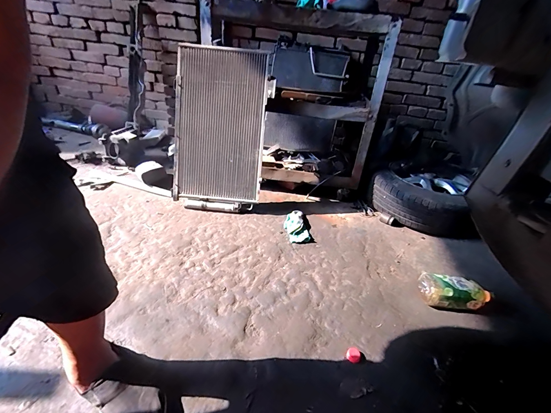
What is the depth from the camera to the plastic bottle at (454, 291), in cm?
86.0
